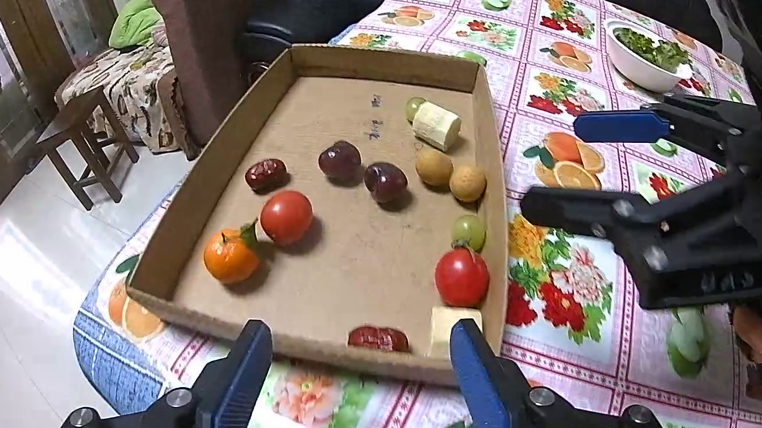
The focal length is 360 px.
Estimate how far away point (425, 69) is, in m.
0.34
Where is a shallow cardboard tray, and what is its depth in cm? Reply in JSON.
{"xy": [363, 264], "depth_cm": 22.3}
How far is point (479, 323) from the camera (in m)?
0.17
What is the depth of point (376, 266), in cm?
22.2
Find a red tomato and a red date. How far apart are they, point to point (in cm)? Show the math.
Red tomato: pixel (460, 269), depth: about 18.6 cm
Red date: pixel (379, 338), depth: about 17.4 cm
Difference across the image: about 5.5 cm
Depth difference = 18.6 - 17.4 = 1.2 cm
Straight-line distance = sqrt(difference across the image^2 + depth difference^2) = sqrt(5.5^2 + 1.2^2) = 5.6 cm
